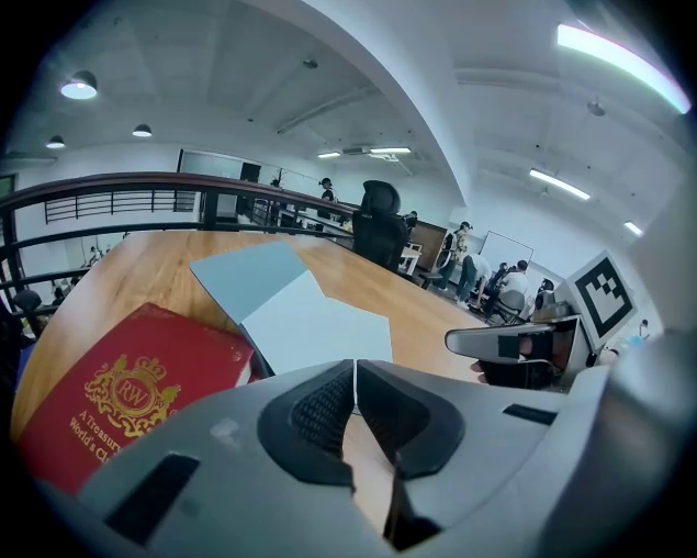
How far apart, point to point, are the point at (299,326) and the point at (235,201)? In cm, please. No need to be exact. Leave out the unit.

583

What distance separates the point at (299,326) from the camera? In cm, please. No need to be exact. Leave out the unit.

23

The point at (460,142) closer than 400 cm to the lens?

Yes.

